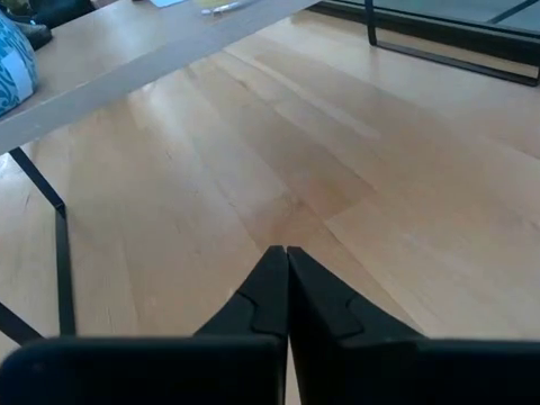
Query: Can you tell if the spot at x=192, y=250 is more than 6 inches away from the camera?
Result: Yes.
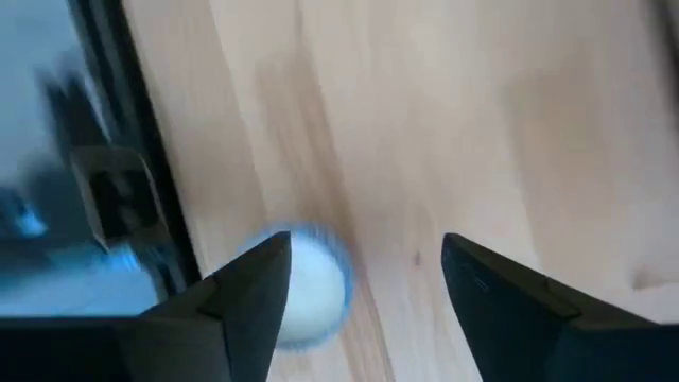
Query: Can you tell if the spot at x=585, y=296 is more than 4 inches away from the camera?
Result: No.
